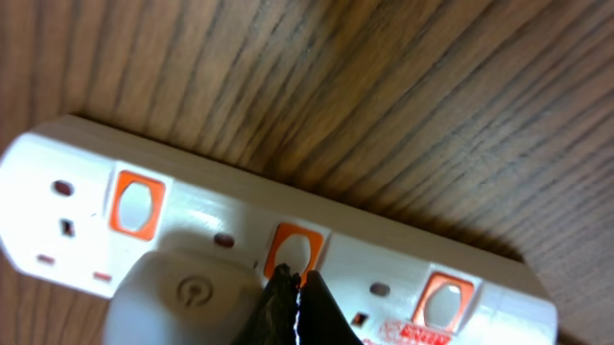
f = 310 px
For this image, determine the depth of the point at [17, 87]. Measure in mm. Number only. 110
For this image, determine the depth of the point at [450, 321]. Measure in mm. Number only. 107
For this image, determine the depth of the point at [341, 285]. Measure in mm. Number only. 106
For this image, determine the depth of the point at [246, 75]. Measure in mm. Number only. 98
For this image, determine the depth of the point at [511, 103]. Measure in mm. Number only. 93
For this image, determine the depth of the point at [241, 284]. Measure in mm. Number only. 89
